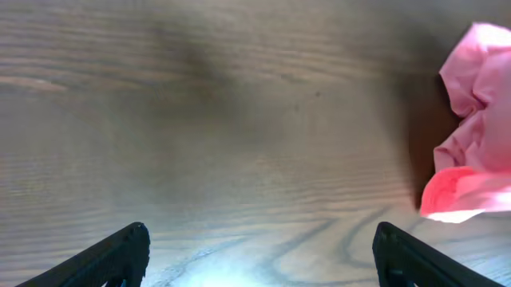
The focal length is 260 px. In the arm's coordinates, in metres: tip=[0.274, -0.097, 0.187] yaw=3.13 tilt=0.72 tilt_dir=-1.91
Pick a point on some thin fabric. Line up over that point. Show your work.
Thin fabric: at (467, 191)
Spot straight below the gripper: (206, 213)
Gap right in the image ≈ 0.296 m
Gap up in the image ≈ 0.027 m
Image right, in the arm's axes = (cos(yaw), sin(yaw)) = (cos(3.13), sin(3.13)) = (-1.000, 0.012)
Image up, in the arm's axes = (-sin(yaw), cos(yaw)) = (-0.012, -1.000)
Move = gap right × image right + gap up × image up = 0.296 × (-1.000, 0.012) + 0.027 × (-0.012, -1.000) = (-0.296, -0.023) m
Target = tip + move = (0.274, -0.097) + (-0.296, -0.023) = (-0.022, -0.120) m
Distance to move = √((-0.296)² + (-0.023)²) = 0.297 m
Lined up before moving (within 0.02 m)? 0.297 ≥ 0.02, so no
